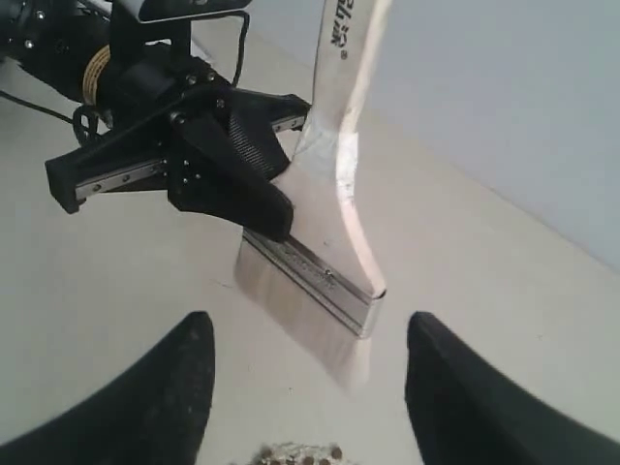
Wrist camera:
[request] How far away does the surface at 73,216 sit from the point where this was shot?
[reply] 65.4 cm
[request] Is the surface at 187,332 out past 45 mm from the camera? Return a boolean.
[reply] true
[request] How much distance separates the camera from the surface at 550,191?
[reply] 51.9 cm
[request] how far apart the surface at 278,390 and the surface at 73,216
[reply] 41.6 cm
